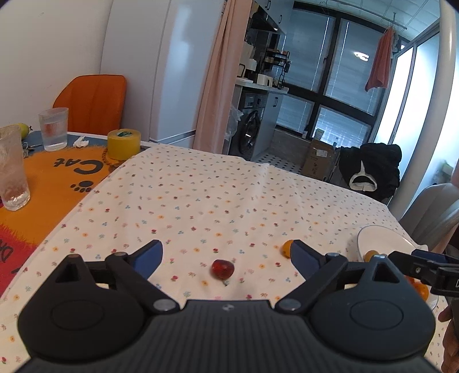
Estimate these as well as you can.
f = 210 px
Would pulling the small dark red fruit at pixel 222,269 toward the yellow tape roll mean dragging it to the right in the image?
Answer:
No.
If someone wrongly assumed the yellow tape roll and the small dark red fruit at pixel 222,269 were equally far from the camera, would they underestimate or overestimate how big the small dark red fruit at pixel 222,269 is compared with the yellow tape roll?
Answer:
Overestimate.
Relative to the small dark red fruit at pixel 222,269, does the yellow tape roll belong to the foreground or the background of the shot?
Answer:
The background.
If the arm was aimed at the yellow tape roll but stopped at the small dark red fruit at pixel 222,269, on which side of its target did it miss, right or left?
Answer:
Right.
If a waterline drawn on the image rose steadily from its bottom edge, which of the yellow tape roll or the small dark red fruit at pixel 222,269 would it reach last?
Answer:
The yellow tape roll.
